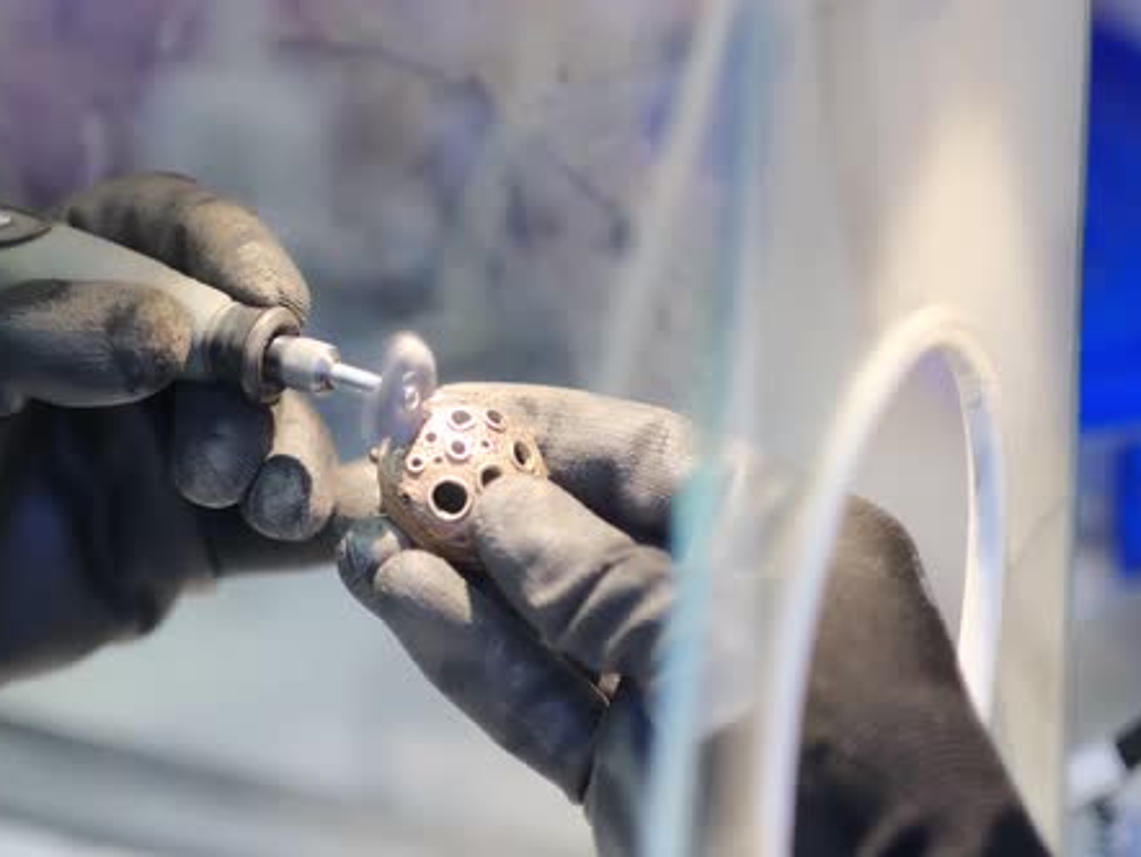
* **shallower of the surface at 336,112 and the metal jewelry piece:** The metal jewelry piece
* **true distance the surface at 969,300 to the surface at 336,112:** 213mm
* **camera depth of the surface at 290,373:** 455mm
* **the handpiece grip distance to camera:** 494mm
